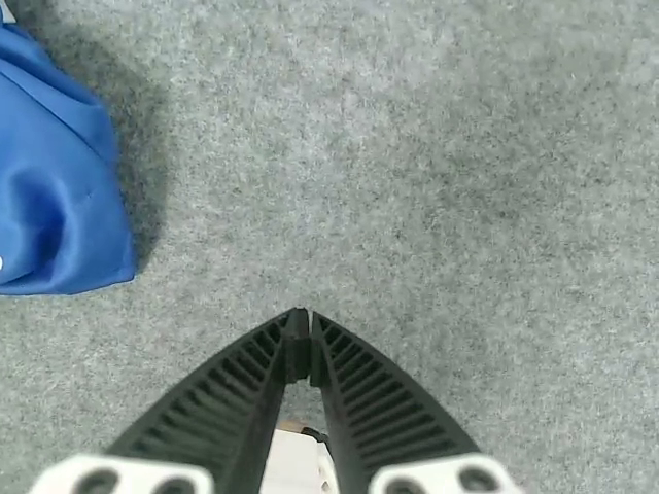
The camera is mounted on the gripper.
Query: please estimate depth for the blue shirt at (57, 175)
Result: Approx. 0.183 m.
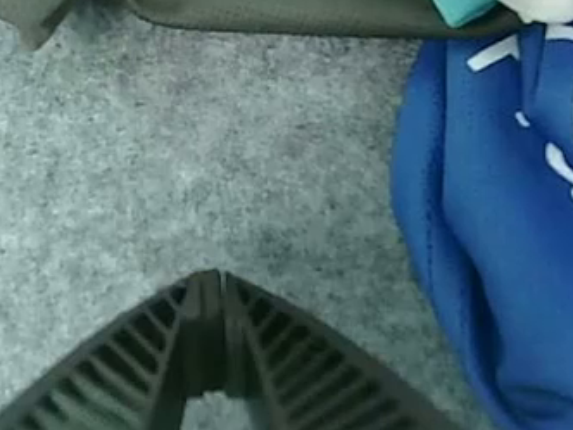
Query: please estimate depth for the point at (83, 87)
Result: Approx. 0.165 m.
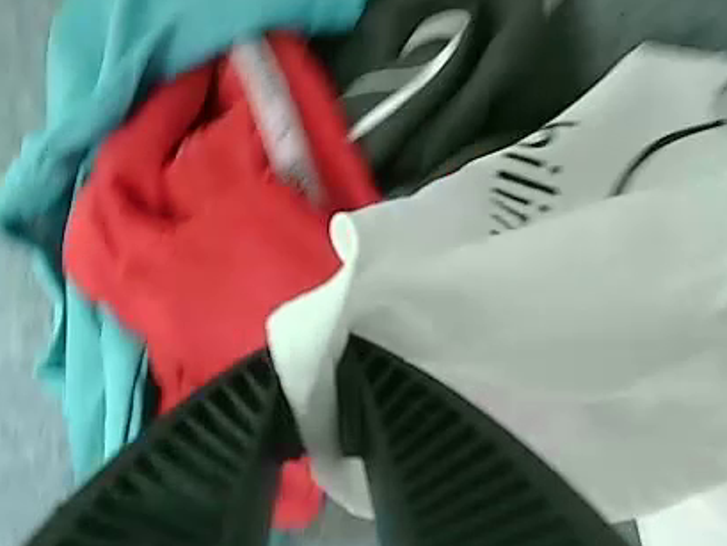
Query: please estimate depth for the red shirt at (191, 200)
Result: Approx. 0.268 m.
